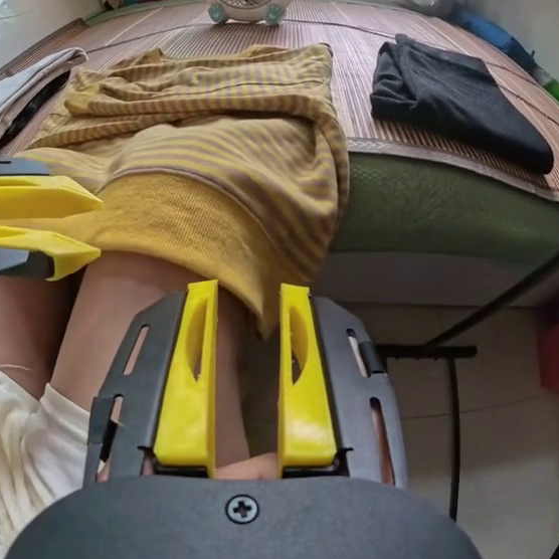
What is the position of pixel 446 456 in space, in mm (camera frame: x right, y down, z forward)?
(492, 494, 632)

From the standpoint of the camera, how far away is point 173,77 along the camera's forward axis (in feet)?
1.45

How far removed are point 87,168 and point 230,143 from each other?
0.21 meters

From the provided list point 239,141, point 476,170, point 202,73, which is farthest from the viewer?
point 202,73

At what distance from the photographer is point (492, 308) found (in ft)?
1.55

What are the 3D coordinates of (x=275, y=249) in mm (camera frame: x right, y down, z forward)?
(-3, -30, 285)

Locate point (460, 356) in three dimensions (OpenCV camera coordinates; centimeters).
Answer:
(57.4, 23.1, 76.7)

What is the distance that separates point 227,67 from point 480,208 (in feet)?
1.80

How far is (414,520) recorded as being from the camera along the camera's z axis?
40 mm

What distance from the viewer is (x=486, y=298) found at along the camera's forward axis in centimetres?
80.4

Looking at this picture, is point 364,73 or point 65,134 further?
point 364,73

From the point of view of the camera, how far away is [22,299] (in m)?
0.25

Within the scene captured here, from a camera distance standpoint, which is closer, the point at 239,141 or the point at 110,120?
the point at 239,141

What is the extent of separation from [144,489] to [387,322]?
0.86 meters

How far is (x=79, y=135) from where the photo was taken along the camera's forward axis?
0.38 metres

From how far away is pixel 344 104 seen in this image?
439mm

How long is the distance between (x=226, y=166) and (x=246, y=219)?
0.05 metres

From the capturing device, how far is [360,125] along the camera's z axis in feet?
1.33

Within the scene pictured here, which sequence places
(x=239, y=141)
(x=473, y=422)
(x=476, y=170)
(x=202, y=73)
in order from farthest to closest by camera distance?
(x=473, y=422)
(x=202, y=73)
(x=476, y=170)
(x=239, y=141)

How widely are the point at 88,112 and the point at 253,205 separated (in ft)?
1.49

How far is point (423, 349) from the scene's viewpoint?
76.3 centimetres

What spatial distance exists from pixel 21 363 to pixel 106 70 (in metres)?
0.71

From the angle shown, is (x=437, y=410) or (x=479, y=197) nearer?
(x=479, y=197)
